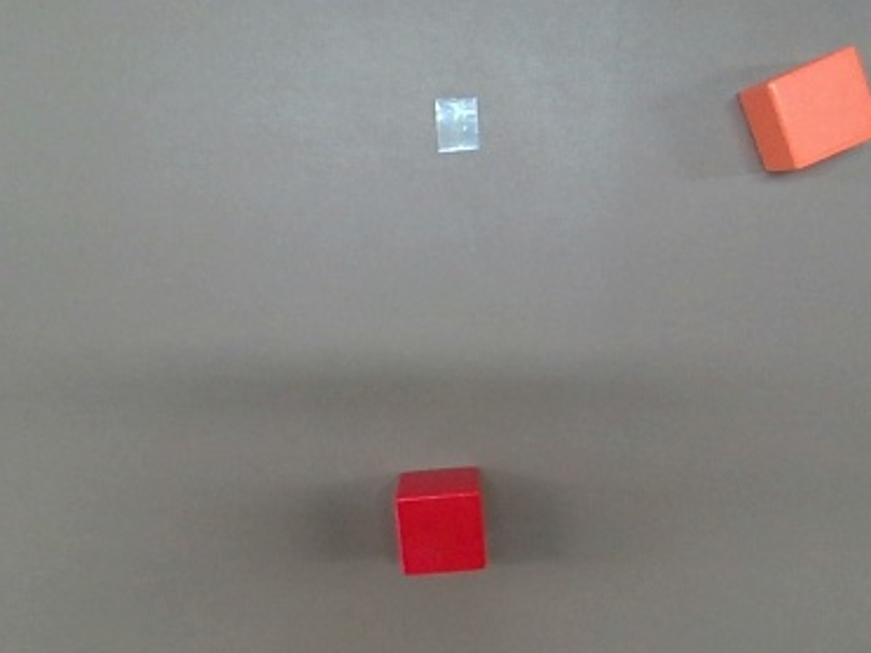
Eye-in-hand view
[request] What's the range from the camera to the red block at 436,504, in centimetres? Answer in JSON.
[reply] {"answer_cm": 51.8}
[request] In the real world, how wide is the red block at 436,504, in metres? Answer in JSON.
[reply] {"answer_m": 0.050}
